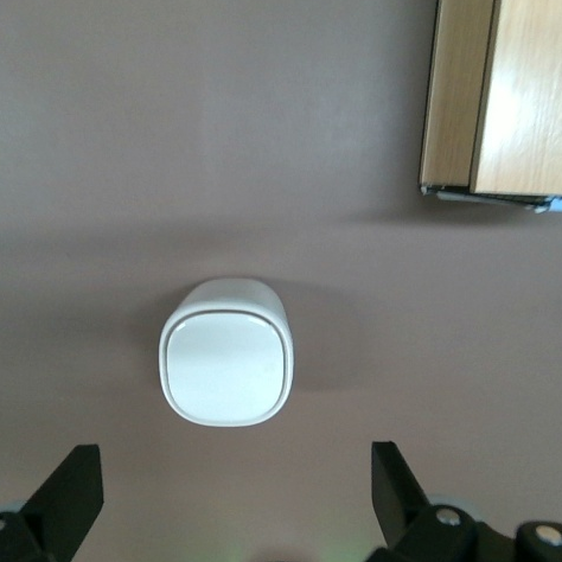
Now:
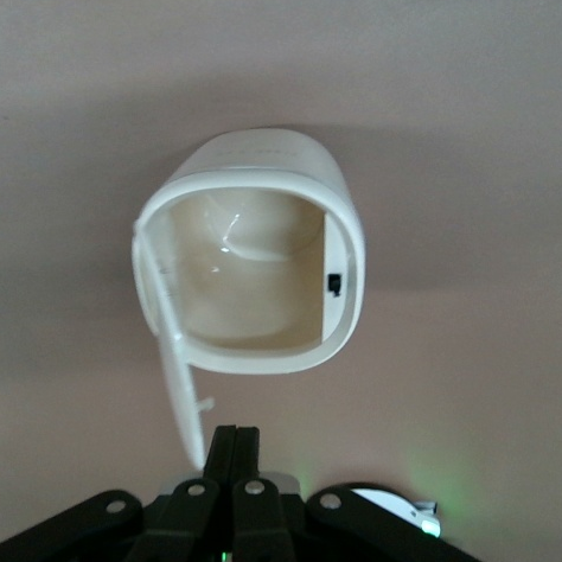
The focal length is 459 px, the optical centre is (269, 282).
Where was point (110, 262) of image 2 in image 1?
[117, 355]
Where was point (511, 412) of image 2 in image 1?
hidden
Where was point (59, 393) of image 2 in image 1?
[46, 460]
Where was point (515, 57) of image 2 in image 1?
[380, 258]
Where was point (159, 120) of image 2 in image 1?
[172, 267]
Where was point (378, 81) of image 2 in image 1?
[306, 261]
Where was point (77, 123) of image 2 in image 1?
[119, 263]
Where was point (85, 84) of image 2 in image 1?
[130, 241]
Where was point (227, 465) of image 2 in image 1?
on the gripper
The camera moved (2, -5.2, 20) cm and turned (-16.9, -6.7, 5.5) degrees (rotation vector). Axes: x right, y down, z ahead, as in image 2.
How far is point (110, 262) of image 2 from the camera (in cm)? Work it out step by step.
Same point in image 1: (117, 355)
Lens distortion: small
Corrected for the turn = (117, 355) rotated by (16.9, 6.7, -5.5) degrees = (177, 230)
Disparity in x = 177 − 110 = 67 px
Pixels from centre = 177 − 269 = -92 px
Depth = (focal length × move right − pixels from centre × move ahead) / disparity = (459 × 2 − (-92) × 20) / 67 = (918 − (-1840)) / 67 = 2758 / 67 = 41.2 cm
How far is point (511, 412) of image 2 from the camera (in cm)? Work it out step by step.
Same point in image 1: hidden, so can't triangulate
Depth by eye ≈ 47.6 cm
